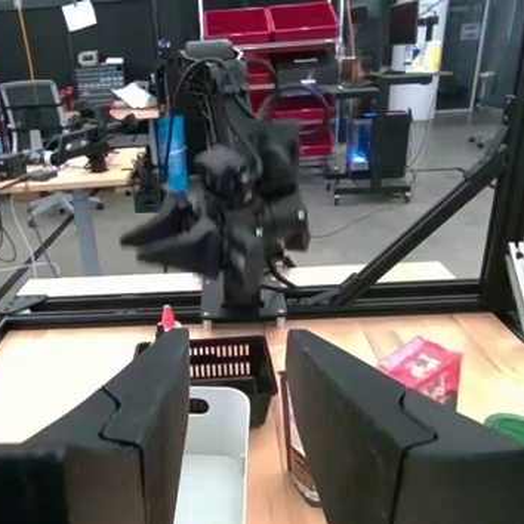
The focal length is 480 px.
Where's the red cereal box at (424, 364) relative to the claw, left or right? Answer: right
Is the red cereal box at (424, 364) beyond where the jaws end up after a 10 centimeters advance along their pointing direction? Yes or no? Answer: yes
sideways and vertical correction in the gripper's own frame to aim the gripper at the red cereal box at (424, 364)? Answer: 18.0 centimeters to the right, 15.5 centimeters down
